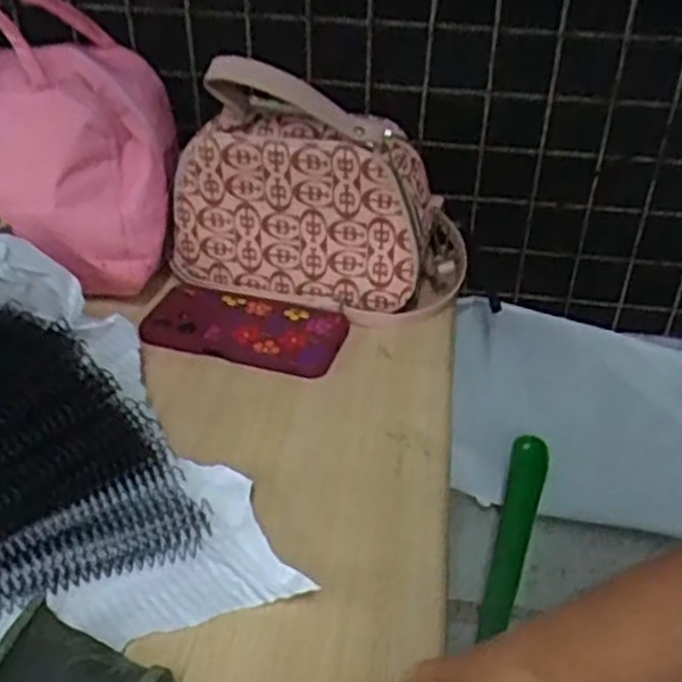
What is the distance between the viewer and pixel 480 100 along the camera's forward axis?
0.743 meters

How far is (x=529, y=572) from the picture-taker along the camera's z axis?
3.430 ft

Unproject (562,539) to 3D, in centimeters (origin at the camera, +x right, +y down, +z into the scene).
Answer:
(27.1, 24.3, 97.7)

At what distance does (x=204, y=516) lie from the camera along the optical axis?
0.516 metres

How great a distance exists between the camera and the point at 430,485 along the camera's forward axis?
548mm

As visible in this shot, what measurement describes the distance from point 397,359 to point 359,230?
11.4 centimetres

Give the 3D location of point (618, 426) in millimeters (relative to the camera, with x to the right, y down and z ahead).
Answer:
(311, 96, 892)

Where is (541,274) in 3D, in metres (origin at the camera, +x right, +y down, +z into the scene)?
(0.220, -0.073, 0.871)

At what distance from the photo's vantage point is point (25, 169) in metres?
0.634

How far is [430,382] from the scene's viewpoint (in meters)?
0.637

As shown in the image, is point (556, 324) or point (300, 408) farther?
point (556, 324)

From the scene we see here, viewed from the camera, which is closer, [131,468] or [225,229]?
[131,468]

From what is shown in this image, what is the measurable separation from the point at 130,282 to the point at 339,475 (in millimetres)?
278

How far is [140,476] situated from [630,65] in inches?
23.28

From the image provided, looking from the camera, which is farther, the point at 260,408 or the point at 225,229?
the point at 225,229

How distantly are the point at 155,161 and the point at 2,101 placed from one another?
0.419 ft

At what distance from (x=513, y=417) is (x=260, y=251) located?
1.242 feet

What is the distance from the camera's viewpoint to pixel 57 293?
0.626 meters

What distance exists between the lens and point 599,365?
873mm

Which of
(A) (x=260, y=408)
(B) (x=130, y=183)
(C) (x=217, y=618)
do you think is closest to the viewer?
(C) (x=217, y=618)

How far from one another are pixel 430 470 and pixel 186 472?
0.553 feet

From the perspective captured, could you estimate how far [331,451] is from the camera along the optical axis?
0.566 m

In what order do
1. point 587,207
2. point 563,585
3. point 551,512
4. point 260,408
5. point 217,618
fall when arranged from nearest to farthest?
point 217,618 < point 260,408 < point 587,207 < point 551,512 < point 563,585
